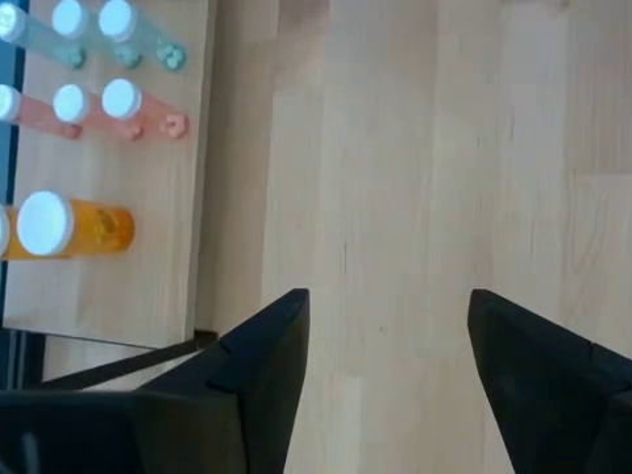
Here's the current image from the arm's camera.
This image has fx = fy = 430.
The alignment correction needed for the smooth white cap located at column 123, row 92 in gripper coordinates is 163 mm left and 52 mm up.
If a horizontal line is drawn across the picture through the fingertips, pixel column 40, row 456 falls below it.
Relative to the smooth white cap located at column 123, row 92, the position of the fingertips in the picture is lower.
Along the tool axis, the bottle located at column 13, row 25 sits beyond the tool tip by 257 mm.
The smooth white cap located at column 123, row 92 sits 266 mm from the gripper's fingertips.
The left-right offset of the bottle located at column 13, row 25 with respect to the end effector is 265 mm left.
